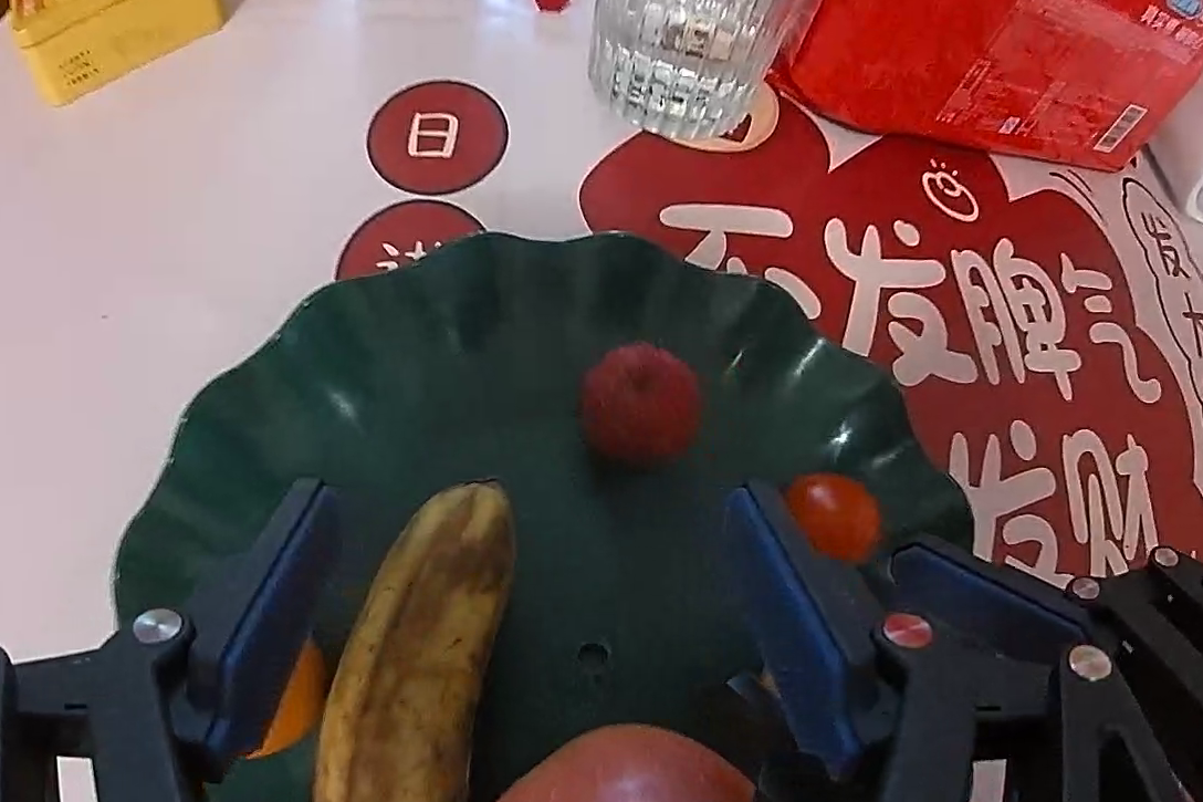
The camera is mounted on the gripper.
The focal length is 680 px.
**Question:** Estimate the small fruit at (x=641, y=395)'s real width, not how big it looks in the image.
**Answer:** That'd be about 1.3 inches.

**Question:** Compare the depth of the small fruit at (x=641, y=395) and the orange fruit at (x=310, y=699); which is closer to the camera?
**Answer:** The closer one is the orange fruit.

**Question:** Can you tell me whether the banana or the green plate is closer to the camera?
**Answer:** The banana is in front.

